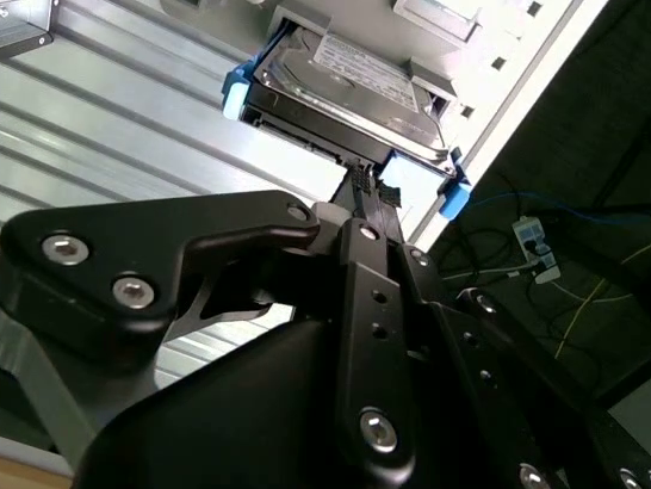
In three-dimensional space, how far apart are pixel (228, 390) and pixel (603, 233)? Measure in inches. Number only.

58.2

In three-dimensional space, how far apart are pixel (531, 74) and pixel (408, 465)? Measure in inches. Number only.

13.2

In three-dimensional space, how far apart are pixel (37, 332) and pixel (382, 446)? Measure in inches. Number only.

2.1

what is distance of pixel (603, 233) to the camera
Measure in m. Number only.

1.306

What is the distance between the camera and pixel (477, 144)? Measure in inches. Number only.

14.3

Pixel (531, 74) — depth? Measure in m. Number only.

0.329

